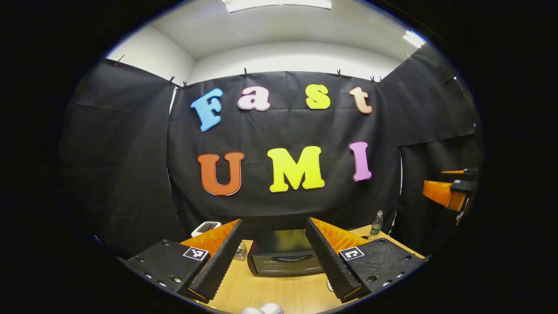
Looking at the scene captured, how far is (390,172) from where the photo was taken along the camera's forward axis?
789 mm

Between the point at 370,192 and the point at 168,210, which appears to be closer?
the point at 168,210

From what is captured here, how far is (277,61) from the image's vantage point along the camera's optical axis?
92.7 centimetres

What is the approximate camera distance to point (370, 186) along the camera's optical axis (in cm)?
80.6

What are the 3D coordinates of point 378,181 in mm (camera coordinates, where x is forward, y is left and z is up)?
(806, -735, -175)

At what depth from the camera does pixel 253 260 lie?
0.34 m

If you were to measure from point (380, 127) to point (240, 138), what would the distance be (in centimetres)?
102.9

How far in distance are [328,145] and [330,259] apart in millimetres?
833

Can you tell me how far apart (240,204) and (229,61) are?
1.38 metres

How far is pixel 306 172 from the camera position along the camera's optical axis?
806 mm

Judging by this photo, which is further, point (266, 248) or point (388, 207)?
point (388, 207)

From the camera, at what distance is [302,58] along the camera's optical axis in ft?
3.02

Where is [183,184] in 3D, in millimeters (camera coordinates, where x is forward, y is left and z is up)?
(751, 620, -185)

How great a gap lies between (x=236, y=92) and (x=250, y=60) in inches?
18.86

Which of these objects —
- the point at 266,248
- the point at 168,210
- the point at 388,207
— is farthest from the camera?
the point at 388,207

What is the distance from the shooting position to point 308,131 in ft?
2.75

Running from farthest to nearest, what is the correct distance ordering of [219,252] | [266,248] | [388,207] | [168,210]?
[388,207] → [168,210] → [266,248] → [219,252]

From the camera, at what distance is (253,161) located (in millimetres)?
807

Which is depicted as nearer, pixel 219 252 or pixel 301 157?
pixel 219 252

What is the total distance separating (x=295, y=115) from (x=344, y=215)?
812mm

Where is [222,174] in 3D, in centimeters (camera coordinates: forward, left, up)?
(79.6, 33.1, -9.8)

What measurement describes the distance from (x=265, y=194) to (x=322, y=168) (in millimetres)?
383

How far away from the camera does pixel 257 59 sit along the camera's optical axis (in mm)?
934
